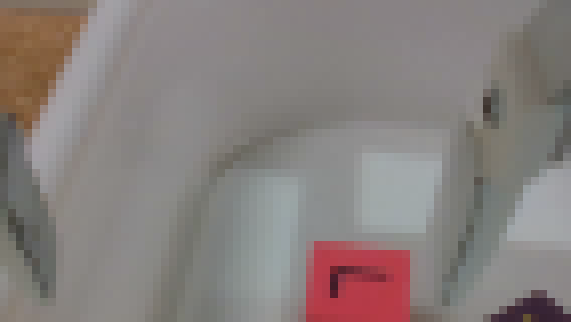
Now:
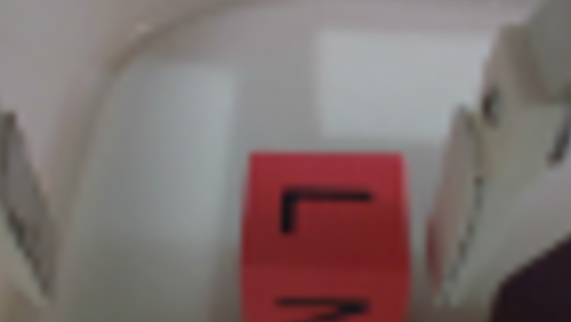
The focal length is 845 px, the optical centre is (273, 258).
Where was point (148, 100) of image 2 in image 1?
[241, 196]
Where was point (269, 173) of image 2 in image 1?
[325, 257]
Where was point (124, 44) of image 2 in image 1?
[225, 155]
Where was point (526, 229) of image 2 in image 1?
[493, 300]
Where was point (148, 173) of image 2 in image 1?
[241, 247]
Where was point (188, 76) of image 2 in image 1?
[269, 180]
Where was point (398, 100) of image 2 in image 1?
[413, 205]
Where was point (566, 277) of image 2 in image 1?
out of view
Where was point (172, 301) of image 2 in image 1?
out of view
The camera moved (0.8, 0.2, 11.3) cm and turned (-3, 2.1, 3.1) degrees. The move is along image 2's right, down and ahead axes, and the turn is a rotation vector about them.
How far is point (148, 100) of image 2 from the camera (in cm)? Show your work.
Same point in image 1: (241, 196)
Lens distortion: small
With the camera's turn undone = (241, 196) rotated by (3, -2.1, -3.1) degrees = (205, 154)
Disparity in x = 205 − 148 = 57 px
Pixels from centre = 205 − 273 = -68 px
Depth = (focal length × move right − pixels from centre × move ahead) / disparity = (845 × 0.8 − (-68) × 11.3) / 57 = (676 − (-768.4)) / 57 = 1444.4 / 57 = 25.3 cm
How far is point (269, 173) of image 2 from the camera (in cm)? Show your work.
Same point in image 1: (325, 257)
Lens distortion: small
With the camera's turn undone = (325, 257) rotated by (3, -2.1, -3.1) degrees = (293, 211)
Disparity in y = 211 − 173 = 38 px
Pixels from centre = 211 − 258 = -47 px
Depth = (focal length × move down − pixels from centre × move ahead) / disparity = (845 × 0.2 − (-47) × 11.3) / 38 = (169 − (-531.1)) / 38 = 700.1 / 38 = 18.4 cm
